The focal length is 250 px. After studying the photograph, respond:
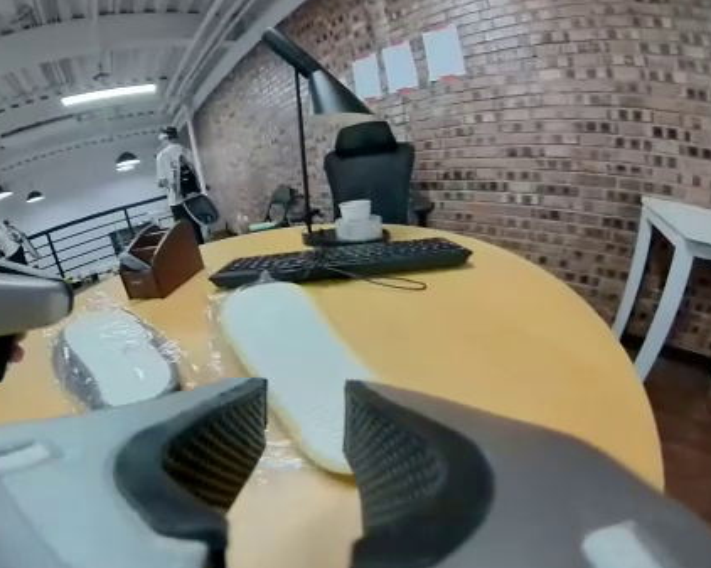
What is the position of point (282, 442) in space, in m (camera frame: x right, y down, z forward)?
(-0.050, 0.120, 0.171)

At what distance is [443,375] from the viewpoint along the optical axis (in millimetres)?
225

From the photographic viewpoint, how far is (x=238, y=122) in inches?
102.11

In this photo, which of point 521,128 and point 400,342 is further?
point 521,128

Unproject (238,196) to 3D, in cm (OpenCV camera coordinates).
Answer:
(-171.5, -129.5, 333.3)

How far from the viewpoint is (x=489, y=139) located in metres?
1.203

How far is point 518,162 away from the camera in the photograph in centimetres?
116.9

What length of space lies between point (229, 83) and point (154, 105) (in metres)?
2.094

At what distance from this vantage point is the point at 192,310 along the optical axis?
0.347m

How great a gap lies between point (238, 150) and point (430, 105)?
2.630 metres

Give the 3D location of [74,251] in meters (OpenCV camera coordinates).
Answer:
(-4.565, -0.394, 2.608)

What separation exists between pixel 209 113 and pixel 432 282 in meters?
4.417

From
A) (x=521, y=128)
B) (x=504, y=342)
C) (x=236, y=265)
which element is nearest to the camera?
(x=504, y=342)

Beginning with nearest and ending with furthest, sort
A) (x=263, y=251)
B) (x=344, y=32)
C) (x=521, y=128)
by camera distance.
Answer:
(x=263, y=251) < (x=521, y=128) < (x=344, y=32)

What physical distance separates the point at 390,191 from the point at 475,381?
1286 mm

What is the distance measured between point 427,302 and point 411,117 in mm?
1532

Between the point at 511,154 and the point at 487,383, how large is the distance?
1.413m

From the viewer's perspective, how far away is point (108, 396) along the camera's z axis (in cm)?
15.8

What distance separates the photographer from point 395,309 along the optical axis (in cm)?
32.9

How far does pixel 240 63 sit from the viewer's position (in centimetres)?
211.1

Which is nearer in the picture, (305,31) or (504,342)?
(504,342)

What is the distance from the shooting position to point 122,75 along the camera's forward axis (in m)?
1.961

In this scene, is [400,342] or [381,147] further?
[381,147]
